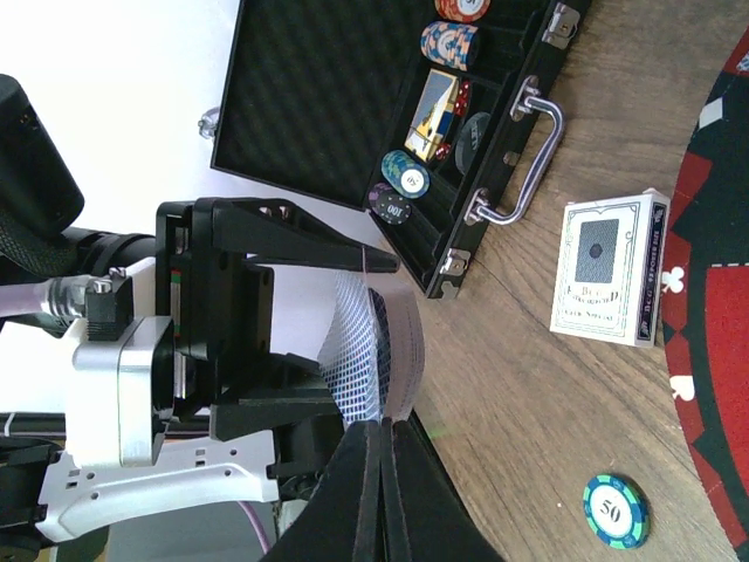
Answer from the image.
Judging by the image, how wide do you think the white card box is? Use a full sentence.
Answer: The true width of the white card box is 6.4 cm.
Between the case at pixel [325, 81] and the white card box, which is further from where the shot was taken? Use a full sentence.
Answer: In this photo, of the white card box and the case at pixel [325, 81], the more distant one is the case.
